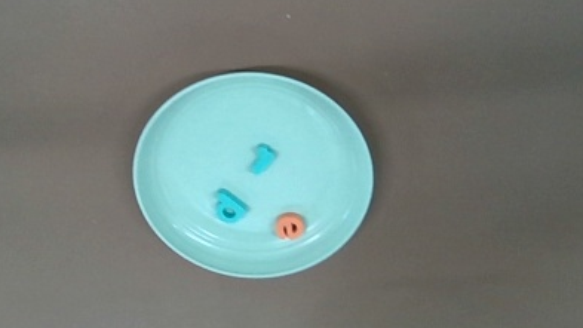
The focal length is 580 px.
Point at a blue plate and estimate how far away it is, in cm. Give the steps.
Pixel: (257, 140)
Opposite edges: (134, 175), (373, 175)
Span in the image = 373 - 134 = 239 px
Physical span ≈ 19.8 cm
Depth = focal length · physical span / span in the image = 580 · 19.8 / 239 = 48.1 cm
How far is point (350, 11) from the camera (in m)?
0.428
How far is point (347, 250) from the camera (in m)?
0.530
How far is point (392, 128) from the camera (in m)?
0.468
